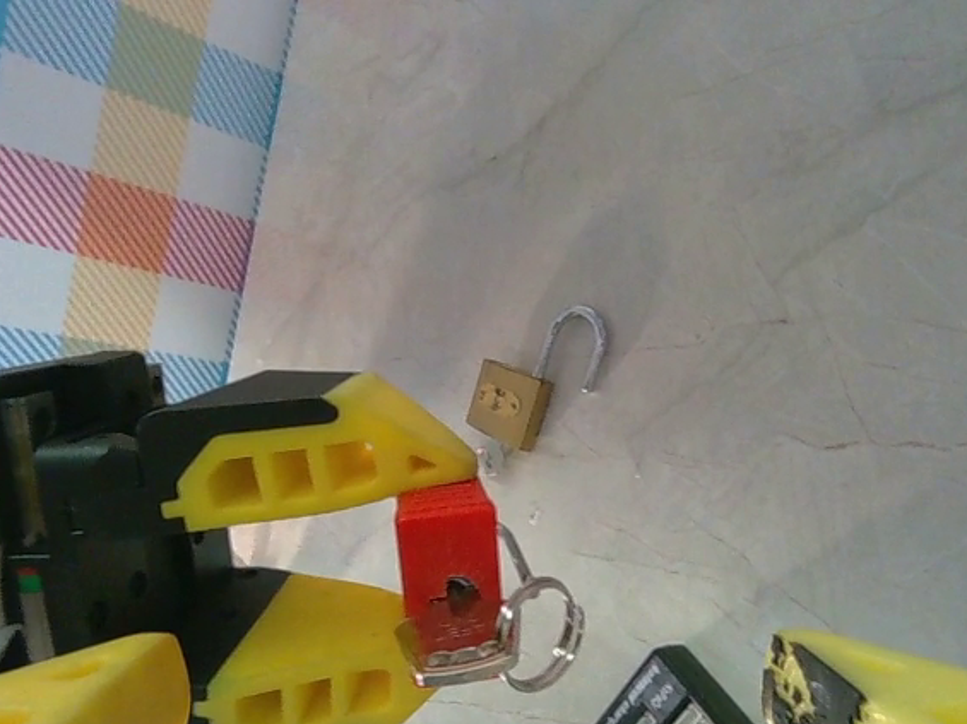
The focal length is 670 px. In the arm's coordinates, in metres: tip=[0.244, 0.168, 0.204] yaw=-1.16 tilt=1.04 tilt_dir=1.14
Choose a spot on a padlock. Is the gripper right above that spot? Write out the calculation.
Padlock: pixel (510, 401)
Spot straight below the gripper: (927, 611)
Offset right in the image ≈ -0.174 m
Offset up in the image ≈ 0.105 m
Image right, in the arm's axes = (cos(yaw), sin(yaw)) = (cos(-1.16), sin(-1.16)) = (0.399, -0.917)
Image up, in the arm's axes = (-sin(yaw), cos(yaw)) = (0.917, 0.399)
Move = offset right × image right + offset up × image up = -0.174 × (0.399, -0.917) + 0.105 × (0.917, 0.399) = (0.027, 0.201) m
New position = tip + move = (0.244, 0.168) + (0.027, 0.201) = (0.271, 0.369) m
Distance to move = √(0.027² + 0.201²) = 0.203 m
Lined up (within 0.02 m)? 0.203 ≥ 0.02, so no
